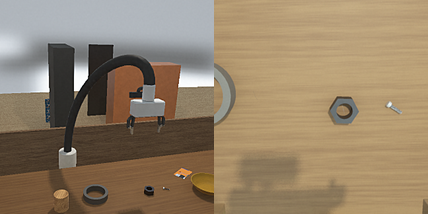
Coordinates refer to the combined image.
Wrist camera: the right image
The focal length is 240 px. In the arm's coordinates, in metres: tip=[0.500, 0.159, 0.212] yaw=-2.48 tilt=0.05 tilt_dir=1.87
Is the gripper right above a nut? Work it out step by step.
Nut: at (347, 117)
Where the gripper would land: (319, 103)
Gap right in the picture ≈ 0.043 m
Gap up in the picture ≈ -0.020 m
Picture right, in the arm's axes = (cos(yaw), sin(yaw)) = (cos(-2.48), sin(-2.48)) = (-0.789, -0.614)
Picture up, in the arm's axes = (-sin(yaw), cos(yaw)) = (0.614, -0.789)
Move = gap right · picture right + gap up · picture up = 0.043 · (-0.789, -0.614) + (-0.020) · (0.614, -0.789) = (-0.046, -0.011) m
Goal = tip + move = (0.500, 0.159) + (-0.046, -0.011) = (0.454, 0.148) m
Distance to move = √((-0.046)² + (-0.011)²) = 0.047 m
Lined up (within 0.02 m)? 0.047 ≥ 0.02, so no
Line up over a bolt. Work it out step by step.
Bolt: at (392, 107)
Where the gripper would land: (319, 103)
Gap right in the picture ≈ 0.114 m
Gap up in the picture ≈ -0.006 m
Picture right, in the arm's axes = (cos(yaw), sin(yaw)) = (cos(-2.48), sin(-2.48)) = (-0.789, -0.614)
Picture up, in the arm's axes = (-sin(yaw), cos(yaw)) = (0.614, -0.789)
Move = gap right · picture right + gap up · picture up = 0.114 · (-0.789, -0.614) + (-0.006) · (0.614, -0.789) = (-0.094, -0.065) m
Goal = tip + move = (0.500, 0.159) + (-0.094, -0.065) = (0.406, 0.094) m
Distance to move = √((-0.094)² + (-0.065)²) = 0.114 m
Already lined up (within 0.02 m)? 0.114 ≥ 0.02, so no
